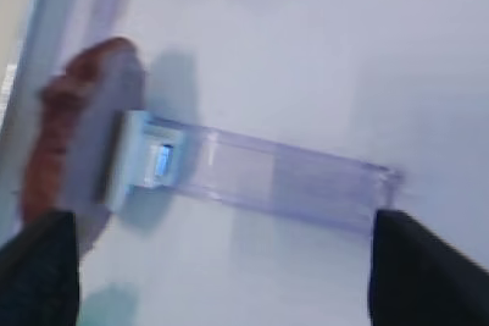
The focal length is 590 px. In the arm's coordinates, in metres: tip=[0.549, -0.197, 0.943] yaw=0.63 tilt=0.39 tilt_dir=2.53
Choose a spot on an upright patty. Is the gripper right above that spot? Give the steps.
Upright patty: pixel (70, 147)
Where the gripper would land: (263, 177)
Error right in the image ≈ -0.057 m
Error up in the image ≈ 0.017 m
Image right, in the arm's axes = (cos(yaw), sin(yaw)) = (cos(0.63), sin(0.63)) = (0.808, 0.589)
Image up, in the arm's axes = (-sin(yaw), cos(yaw)) = (-0.589, 0.808)
Move = error right * image right + error up * image up = -0.057 * (0.808, 0.589) + 0.017 * (-0.589, 0.808) = (-0.056, -0.020) m
New position = tip + move = (0.549, -0.197) + (-0.056, -0.020) = (0.493, -0.217) m
Length of the move = sqrt((-0.056)^2 + (-0.020)^2) = 0.059 m
Lined up (within 0.02 m)? 0.059 >= 0.02, so no
